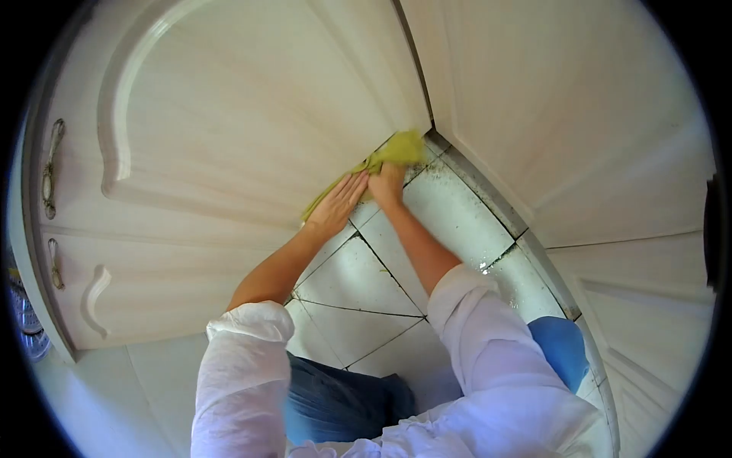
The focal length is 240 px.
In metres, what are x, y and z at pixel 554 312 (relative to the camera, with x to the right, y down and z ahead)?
(0.498, 0.205, 0.437)

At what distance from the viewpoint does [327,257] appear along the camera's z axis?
2.280 feet

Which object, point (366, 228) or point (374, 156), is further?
point (366, 228)

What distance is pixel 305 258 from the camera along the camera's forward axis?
0.376 metres

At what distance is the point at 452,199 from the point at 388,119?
0.882 ft

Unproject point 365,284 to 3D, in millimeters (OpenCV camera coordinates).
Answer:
(2, 140, 641)

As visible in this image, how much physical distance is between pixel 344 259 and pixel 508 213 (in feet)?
1.531

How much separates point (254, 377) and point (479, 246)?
543 millimetres

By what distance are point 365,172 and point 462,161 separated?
0.291 meters

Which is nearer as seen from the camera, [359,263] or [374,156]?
[374,156]

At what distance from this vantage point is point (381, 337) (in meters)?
0.604

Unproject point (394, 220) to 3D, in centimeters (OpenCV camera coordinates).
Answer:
(5.2, -2.3, 41.0)

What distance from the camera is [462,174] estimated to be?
559 mm

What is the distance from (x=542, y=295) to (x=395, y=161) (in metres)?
0.493

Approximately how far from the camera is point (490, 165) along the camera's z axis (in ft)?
1.201

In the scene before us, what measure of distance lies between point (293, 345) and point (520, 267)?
73.6cm

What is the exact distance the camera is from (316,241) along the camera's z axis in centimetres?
39.8

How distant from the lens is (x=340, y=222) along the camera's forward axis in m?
0.450

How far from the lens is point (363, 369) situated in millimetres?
611

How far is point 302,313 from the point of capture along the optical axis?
0.710 meters
